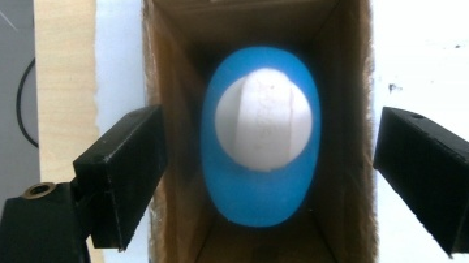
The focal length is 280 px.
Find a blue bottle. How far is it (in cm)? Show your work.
Pixel: (261, 195)
Endpoints: (260, 46), (260, 227)
Size in the image = 227 - 46 = 181 px
True size ≈ 8.0 cm
Distance from the camera = focal length × true size / size in the image = 280 × 8.0 / 181 = 12.4 cm
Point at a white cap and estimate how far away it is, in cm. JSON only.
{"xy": [262, 117], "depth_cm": 8.9}
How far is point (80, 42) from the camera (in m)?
0.320
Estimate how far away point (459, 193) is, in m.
0.068
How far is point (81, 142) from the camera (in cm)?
31.8
